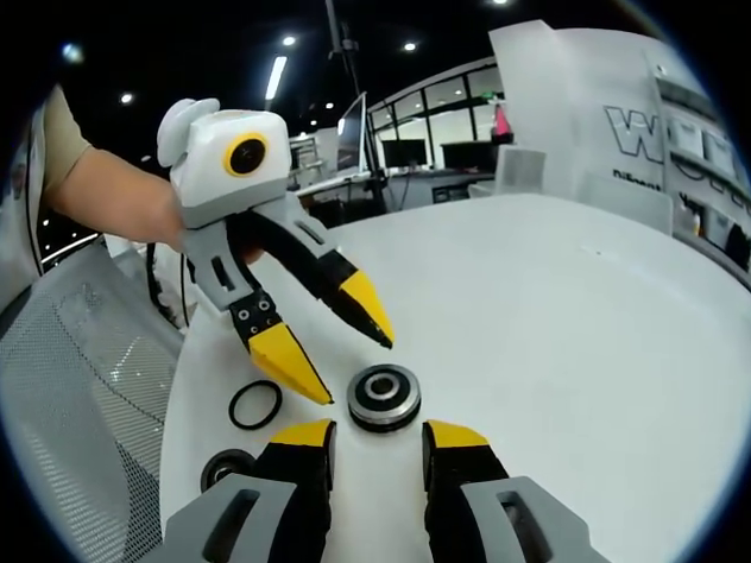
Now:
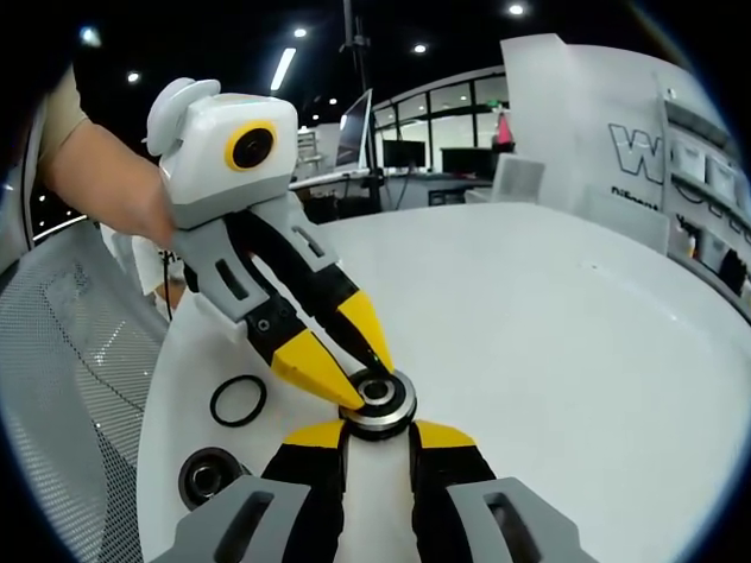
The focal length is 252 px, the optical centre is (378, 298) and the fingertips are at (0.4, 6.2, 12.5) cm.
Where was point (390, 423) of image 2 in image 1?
[396, 416]
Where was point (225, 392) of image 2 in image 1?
[242, 397]
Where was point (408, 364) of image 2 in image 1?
[412, 358]
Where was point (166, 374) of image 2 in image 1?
[185, 381]
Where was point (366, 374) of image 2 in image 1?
[374, 371]
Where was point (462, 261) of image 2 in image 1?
[466, 257]
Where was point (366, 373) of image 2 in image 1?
[374, 370]
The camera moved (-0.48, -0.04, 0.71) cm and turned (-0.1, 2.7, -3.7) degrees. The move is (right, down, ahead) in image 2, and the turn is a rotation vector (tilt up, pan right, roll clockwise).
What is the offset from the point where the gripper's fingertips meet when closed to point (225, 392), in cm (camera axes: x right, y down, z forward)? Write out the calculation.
Match in image 1: (242, 397)
Lens distortion: too large to triangulate
Estimated depth ≈ 14.6 cm
Right of the camera ≈ -10.8 cm
Down from the camera ≈ 6.7 cm
Offset = (right, down, depth) - fingertips = (-10.8, 6.7, 14.6) - (0.4, 6.2, 12.5) = (-11.2, 0.5, 2.1) cm
Between the fingers? no
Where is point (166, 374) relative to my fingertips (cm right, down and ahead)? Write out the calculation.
Match in image 1: (185, 381)
Lens distortion: too large to triangulate
Estimated depth ≈ 15.5 cm
Right of the camera ≈ -18.5 cm
Down from the camera ≈ 6.7 cm
Offset = (right, down, depth) - fingertips = (-18.5, 6.7, 15.5) - (0.4, 6.2, 12.5) = (-18.9, 0.5, 3.0) cm
Between the fingers? no
